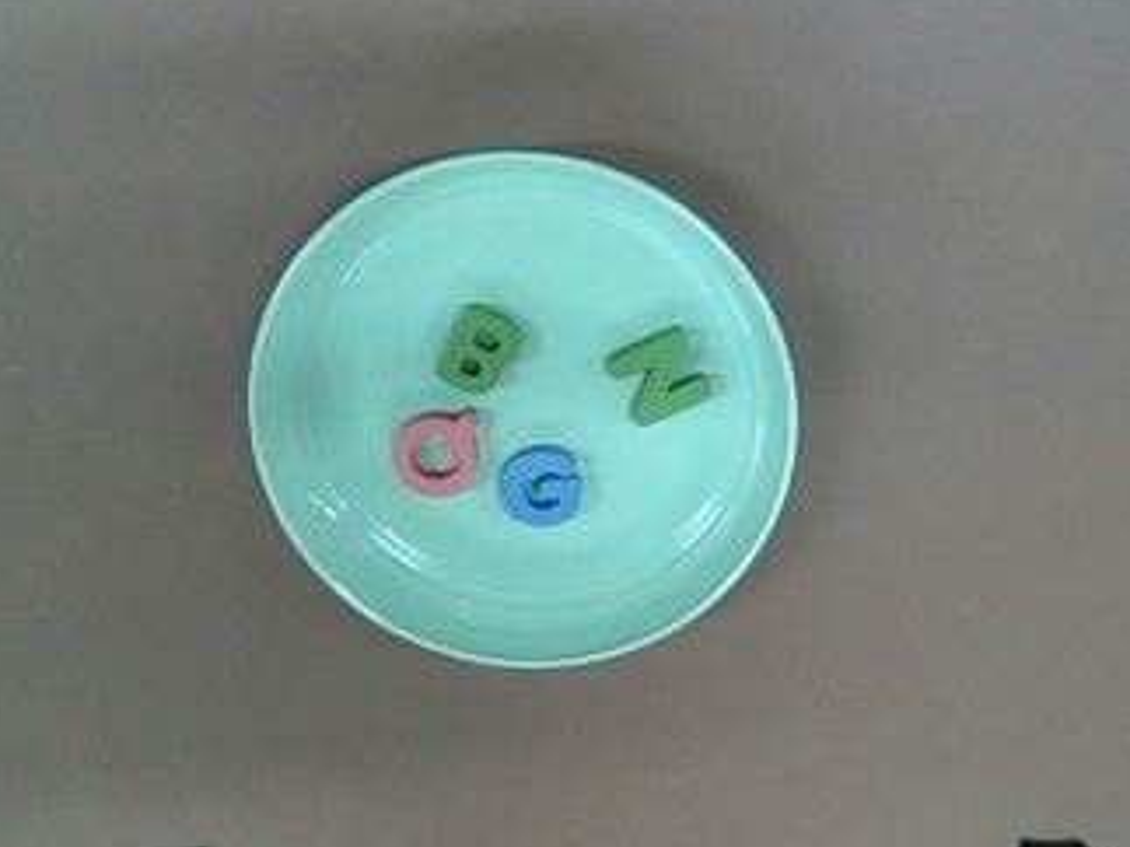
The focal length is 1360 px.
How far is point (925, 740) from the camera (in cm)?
56.0
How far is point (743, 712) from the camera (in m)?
0.556
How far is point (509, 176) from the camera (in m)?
0.474
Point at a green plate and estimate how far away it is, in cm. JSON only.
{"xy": [666, 442], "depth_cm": 51.5}
